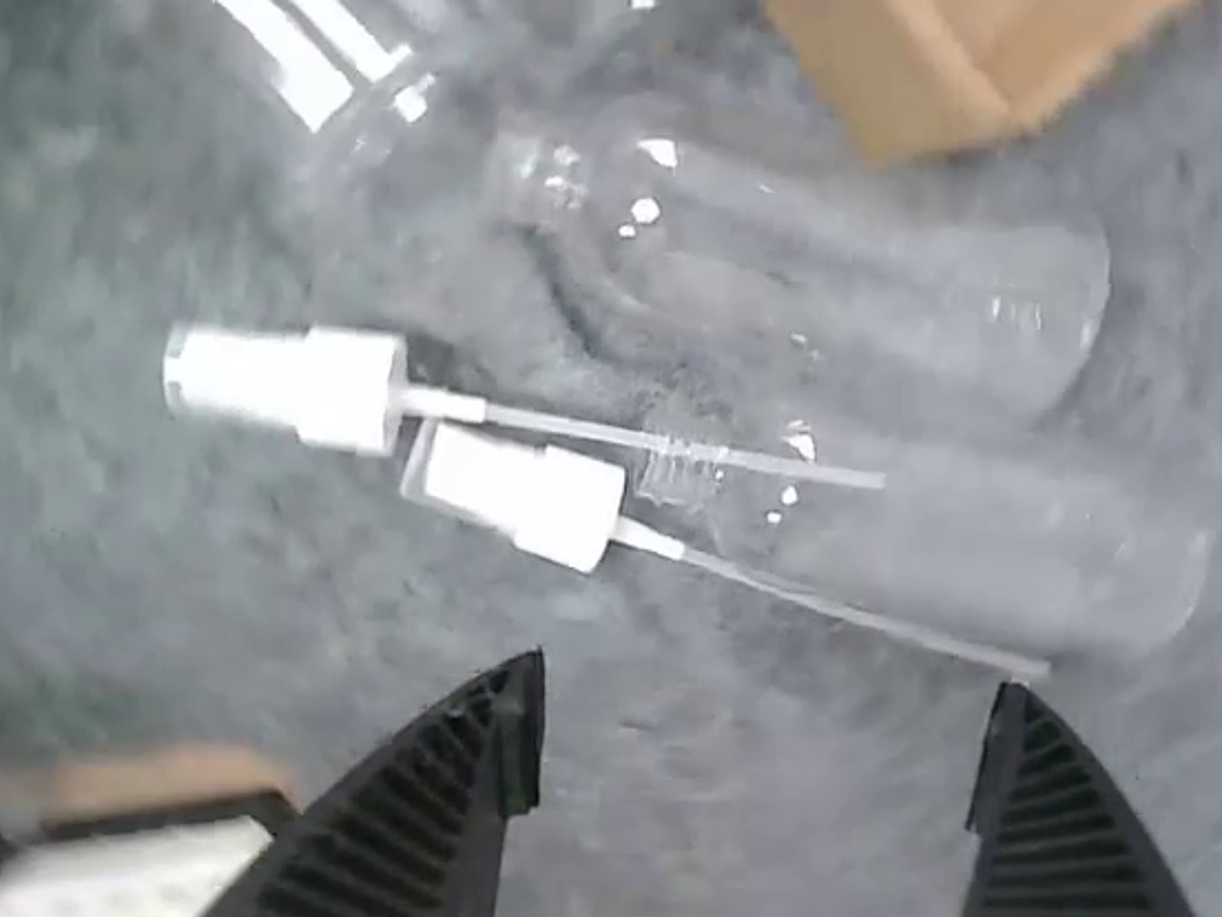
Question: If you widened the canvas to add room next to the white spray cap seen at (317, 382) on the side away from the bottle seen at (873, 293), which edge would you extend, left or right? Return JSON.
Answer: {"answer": "left"}

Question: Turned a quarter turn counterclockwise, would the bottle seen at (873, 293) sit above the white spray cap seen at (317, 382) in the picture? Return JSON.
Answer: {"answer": "yes"}

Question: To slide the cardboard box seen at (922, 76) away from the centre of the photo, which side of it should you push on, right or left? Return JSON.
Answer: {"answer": "left"}

